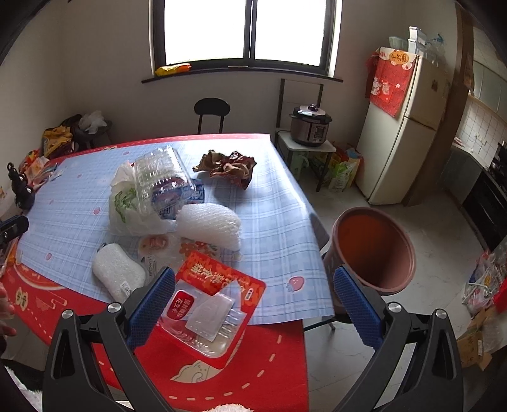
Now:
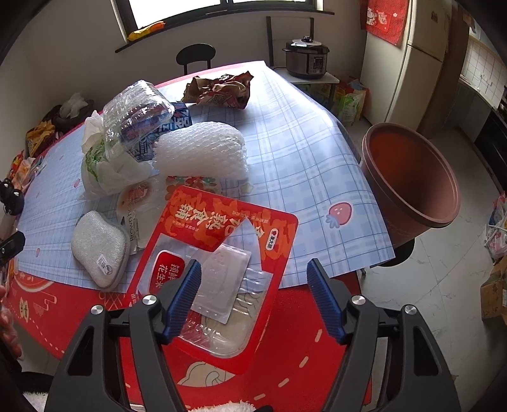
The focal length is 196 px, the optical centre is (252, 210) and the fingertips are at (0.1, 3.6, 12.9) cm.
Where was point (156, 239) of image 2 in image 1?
[178, 282]
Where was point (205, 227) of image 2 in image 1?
[209, 280]
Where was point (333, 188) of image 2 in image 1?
[295, 265]
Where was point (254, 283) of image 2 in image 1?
[234, 319]
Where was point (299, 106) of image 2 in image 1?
[286, 196]
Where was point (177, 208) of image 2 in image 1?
[192, 265]
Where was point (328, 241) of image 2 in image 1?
[285, 299]
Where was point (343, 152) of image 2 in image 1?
[307, 241]
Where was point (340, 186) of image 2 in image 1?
[300, 265]
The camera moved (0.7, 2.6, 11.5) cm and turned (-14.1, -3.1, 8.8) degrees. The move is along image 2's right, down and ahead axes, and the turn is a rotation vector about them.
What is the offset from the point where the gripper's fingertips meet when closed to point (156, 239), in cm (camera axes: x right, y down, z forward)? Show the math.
Same point in image 1: (178, 282)
Lens distortion: significant, but it mostly cancels in the depth
Without the rotation = (178, 282) rotated by (14.1, 3.1, -8.8) degrees = (201, 239)
Shift in x = 201 - 156 = 45 px
Pixels from centre = 201 - 252 = -51 px
Depth = (focal length * move right - pixels from centre * move ahead) / shift = (196 * 0.7 - (-51) * 11.5) / 45 = (137.2 - (-586.5)) / 45 = 723.7 / 45 = 16.1 cm
Right of the camera ≈ -8.7 cm
Down from the camera ≈ 2.6 cm
From the fingertips = (right, down, depth) - fingertips = (-8.7, 2.6, 16.1) - (0.1, 3.6, 12.9) = (-8.8, -1.0, 3.2) cm
Would closing now pinch that exact spot? no
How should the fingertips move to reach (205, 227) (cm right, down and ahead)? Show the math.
Same point in image 1: (209, 280)
Lens distortion: small
Without the rotation = (209, 280) rotated by (14.1, 3.1, -8.8) degrees = (229, 233)
Shift in x = 229 - 205 = 24 px
Pixels from centre = 229 - 252 = -23 px
Depth = (focal length * move right - pixels from centre * move ahead) / shift = (196 * 0.7 - (-23) * 11.5) / 24 = (137.2 - (-264.5)) / 24 = 401.7 / 24 = 16.7 cm
Right of the camera = (x - centre x) * depth / focal length = (205 - 252) * 16.7 / 196 = -4.0 cm
Down from the camera = (y - centre y) * depth / focal length = (227 - 210) * 16.7 / 196 = 1.4 cm
From the fingertips = (right, down, depth) - fingertips = (-4.0, 1.4, 16.7) - (0.1, 3.6, 12.9) = (-4.1, -2.2, 3.8) cm
Would closing now pinch that exact spot? no
